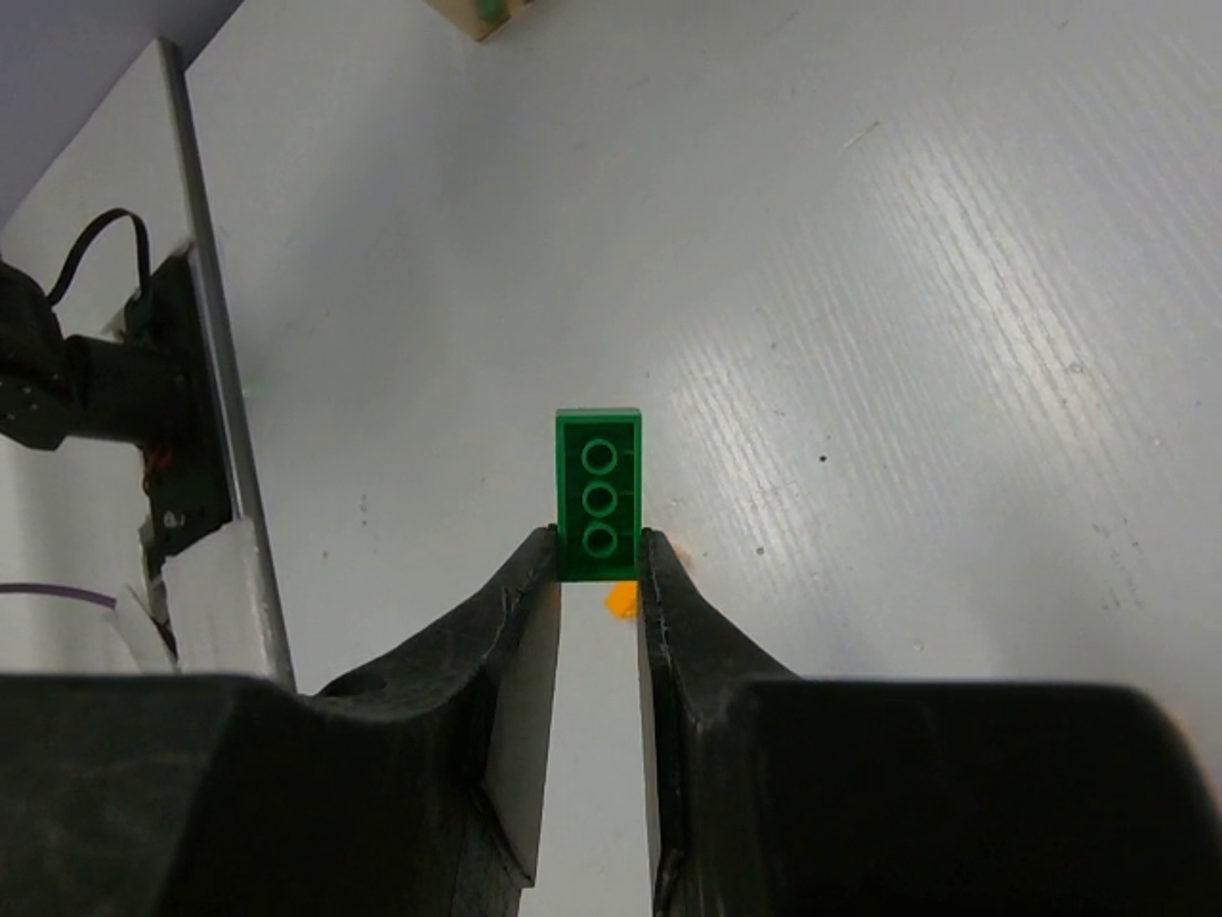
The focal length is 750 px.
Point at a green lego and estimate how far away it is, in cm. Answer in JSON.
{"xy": [596, 440], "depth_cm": 13.8}
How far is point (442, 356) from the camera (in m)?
0.380
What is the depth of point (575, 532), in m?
0.141
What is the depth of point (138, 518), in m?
0.526
